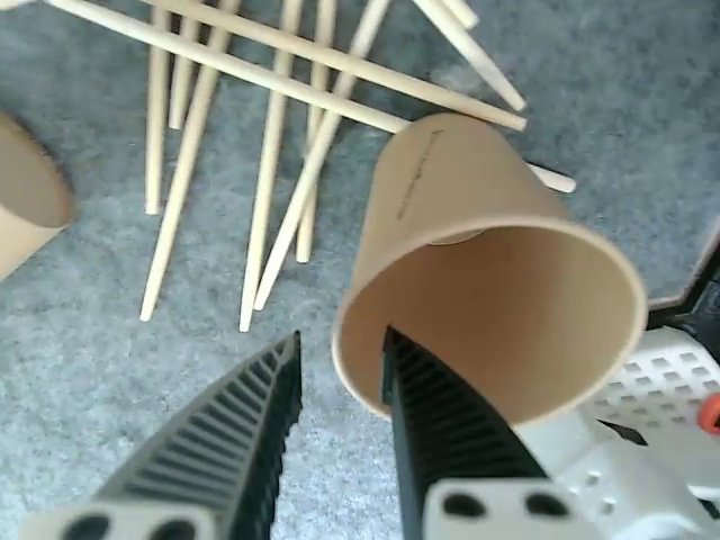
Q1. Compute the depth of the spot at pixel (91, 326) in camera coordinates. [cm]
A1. 23 centimeters

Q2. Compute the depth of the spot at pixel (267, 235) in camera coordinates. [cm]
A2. 21 centimeters

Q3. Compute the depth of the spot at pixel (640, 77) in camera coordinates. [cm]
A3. 18 centimeters

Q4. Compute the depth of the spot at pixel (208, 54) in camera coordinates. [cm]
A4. 17 centimeters

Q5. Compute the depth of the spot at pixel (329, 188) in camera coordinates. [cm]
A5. 20 centimeters

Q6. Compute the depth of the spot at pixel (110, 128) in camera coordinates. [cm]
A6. 19 centimeters

